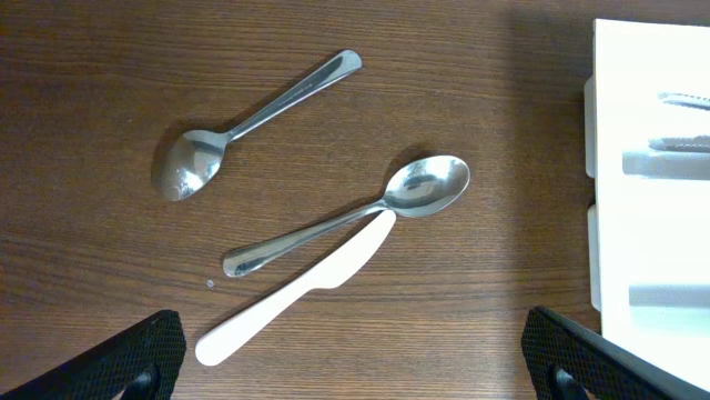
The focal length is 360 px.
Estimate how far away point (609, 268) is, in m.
0.23
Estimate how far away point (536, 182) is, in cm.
28.7
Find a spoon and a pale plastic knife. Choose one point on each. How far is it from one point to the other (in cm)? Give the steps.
Spoon: pixel (429, 182), depth ≈ 27.8 cm
Pale plastic knife: pixel (223, 340), depth ≈ 26.3 cm
Gap across the image ≈ 19.3 cm
Depth gap = 27.8 - 26.3 = 1.5 cm
Distance = √(gap across the image² + depth gap²) = √(19.3² + 1.5²) = 19.4 cm
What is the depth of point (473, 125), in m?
0.29
